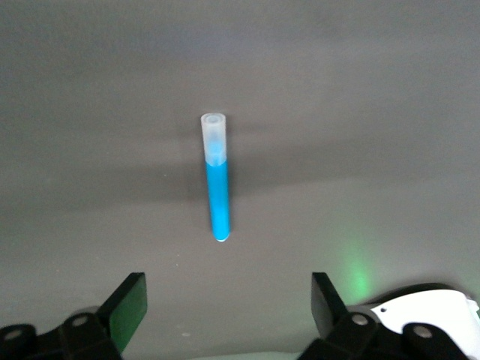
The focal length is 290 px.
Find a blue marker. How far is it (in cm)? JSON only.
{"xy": [212, 121], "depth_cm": 19.6}
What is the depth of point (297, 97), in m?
0.191
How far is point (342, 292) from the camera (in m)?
0.412
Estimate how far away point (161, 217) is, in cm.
26.7
